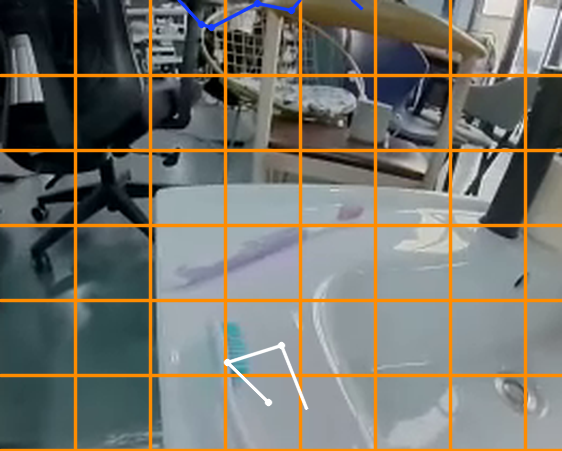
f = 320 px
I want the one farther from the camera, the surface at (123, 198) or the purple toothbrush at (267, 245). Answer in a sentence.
The surface at (123, 198) is the more distant one.
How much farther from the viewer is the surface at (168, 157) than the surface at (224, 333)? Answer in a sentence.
That's about 809 millimeters.
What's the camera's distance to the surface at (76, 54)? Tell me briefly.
Estimated at 638 millimeters.
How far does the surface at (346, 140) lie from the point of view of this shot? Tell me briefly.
767 millimeters from the camera.
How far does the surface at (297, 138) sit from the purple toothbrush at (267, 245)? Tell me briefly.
roughly 536 millimeters
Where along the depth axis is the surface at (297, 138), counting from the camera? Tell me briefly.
721 millimeters from the camera.
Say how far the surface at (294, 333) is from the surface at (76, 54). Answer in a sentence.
I get 789 millimeters.
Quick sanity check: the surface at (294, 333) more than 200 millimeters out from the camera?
no
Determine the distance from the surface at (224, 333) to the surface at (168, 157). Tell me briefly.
About 902 millimeters.
